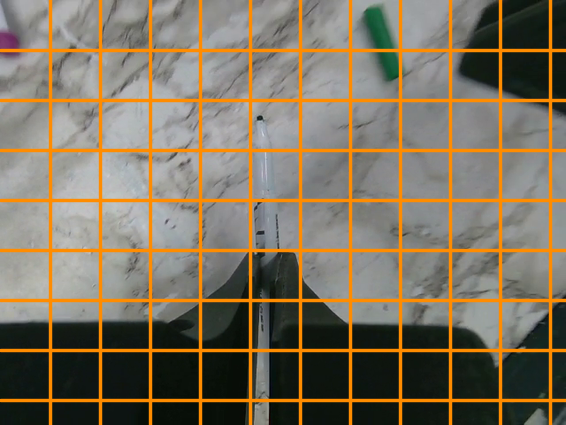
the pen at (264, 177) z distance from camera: 138 millimeters
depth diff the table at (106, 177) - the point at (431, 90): -51 millimeters
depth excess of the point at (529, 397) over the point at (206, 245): 62 millimeters
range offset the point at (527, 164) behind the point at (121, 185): 72 millimeters
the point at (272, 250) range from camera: 141 millimeters
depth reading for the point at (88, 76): 166 millimeters
